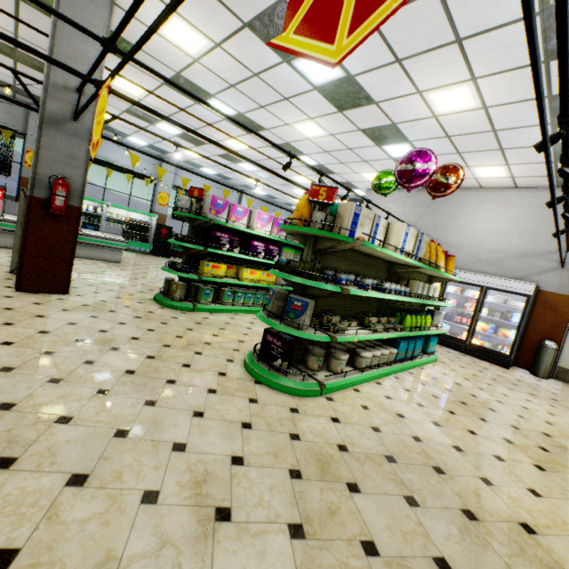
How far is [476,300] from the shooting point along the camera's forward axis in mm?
8367

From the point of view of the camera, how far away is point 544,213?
25.8 ft

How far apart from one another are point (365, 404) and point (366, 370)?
2.61 ft

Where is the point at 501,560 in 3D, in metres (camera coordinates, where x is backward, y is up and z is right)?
(-1.80, -1.75, 1.37)

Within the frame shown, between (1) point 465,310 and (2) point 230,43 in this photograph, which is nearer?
(2) point 230,43

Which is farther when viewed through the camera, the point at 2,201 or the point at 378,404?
the point at 2,201

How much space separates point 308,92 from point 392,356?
5585 mm

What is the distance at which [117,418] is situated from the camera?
7.43 ft

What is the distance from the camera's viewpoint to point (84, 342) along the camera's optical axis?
341 centimetres

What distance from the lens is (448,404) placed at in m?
4.11

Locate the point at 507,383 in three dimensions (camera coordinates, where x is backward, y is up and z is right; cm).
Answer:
(-600, -209, 470)

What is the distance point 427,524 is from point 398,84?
6237 mm

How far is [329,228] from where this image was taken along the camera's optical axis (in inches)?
147

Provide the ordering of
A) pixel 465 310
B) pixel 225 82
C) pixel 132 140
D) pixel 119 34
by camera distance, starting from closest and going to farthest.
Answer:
pixel 119 34
pixel 225 82
pixel 465 310
pixel 132 140

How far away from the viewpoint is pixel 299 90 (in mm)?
6008

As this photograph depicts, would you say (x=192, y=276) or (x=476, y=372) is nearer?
(x=192, y=276)

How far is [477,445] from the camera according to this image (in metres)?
3.15

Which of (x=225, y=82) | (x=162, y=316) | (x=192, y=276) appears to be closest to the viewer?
(x=162, y=316)

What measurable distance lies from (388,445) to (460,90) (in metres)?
5.74

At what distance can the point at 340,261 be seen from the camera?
4.11 metres

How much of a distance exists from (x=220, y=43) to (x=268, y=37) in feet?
3.35

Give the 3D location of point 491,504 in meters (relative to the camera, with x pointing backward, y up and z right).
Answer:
(-2.28, -1.76, 1.65)

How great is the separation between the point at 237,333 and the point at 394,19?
17.1 ft
